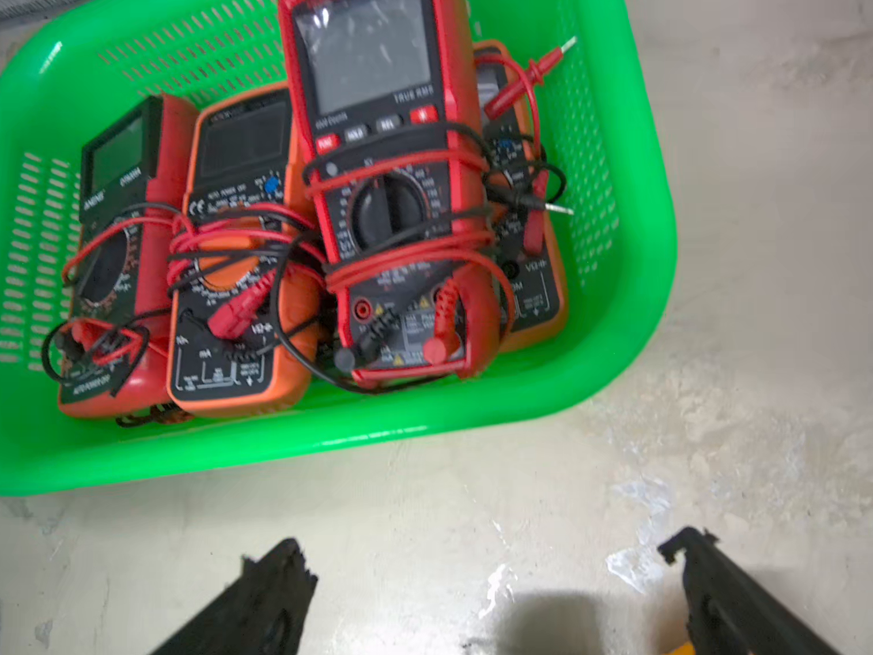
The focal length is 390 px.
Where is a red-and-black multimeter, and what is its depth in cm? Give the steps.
Position in the image: (381, 73)
Opposite edges: (312, 198), (484, 171)
Apparent size = √((484 - 312)² + (198 - 171)²) = 174 px
Physical size ≈ 8.0 cm
Depth = focal length × physical size / apparent size = 390 × 8.0 / 174 = 17.9 cm
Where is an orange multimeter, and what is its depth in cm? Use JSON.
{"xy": [531, 263], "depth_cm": 22.3}
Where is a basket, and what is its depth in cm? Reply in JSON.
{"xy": [116, 51], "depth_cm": 24.9}
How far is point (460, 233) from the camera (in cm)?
16.4
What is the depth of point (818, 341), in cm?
21.9
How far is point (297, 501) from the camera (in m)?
0.264
